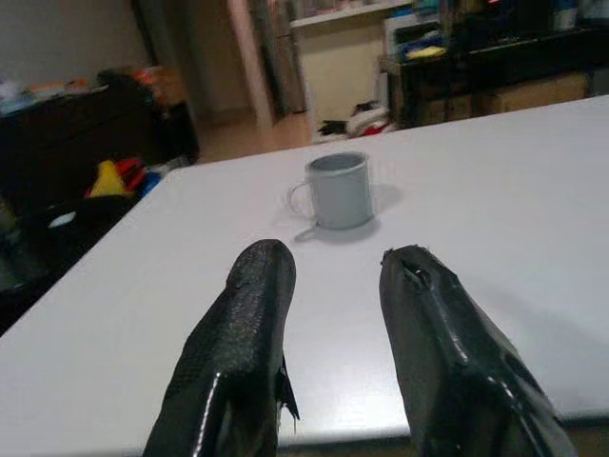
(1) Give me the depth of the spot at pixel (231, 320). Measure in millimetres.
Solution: 66 millimetres
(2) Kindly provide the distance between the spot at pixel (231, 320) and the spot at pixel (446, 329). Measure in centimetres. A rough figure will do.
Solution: 4 centimetres
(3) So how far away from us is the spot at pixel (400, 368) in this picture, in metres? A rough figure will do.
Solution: 0.08 metres
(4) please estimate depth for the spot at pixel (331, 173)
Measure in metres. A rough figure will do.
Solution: 0.45 metres
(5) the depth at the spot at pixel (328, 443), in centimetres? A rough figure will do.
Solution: 23 centimetres
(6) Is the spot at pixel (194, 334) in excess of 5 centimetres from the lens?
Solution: yes
